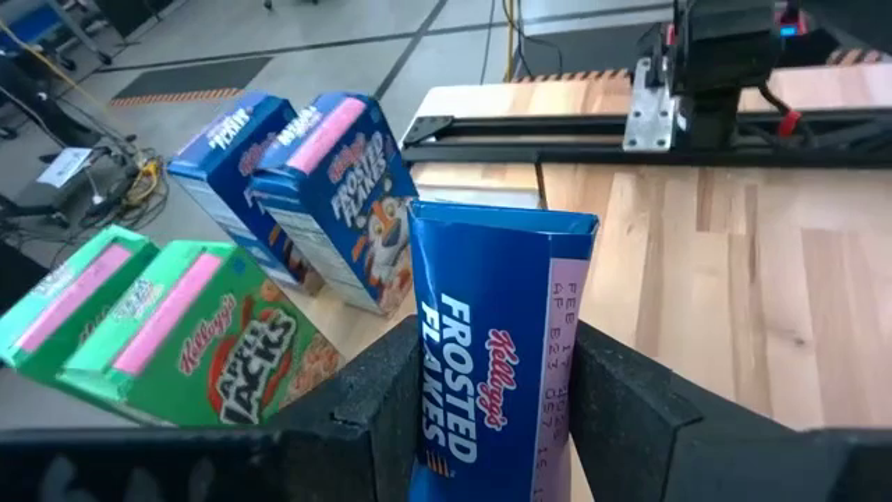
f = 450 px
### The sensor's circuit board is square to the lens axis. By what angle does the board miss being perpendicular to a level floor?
About 48 degrees.

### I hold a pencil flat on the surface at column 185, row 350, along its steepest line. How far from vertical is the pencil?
About 1 degree.

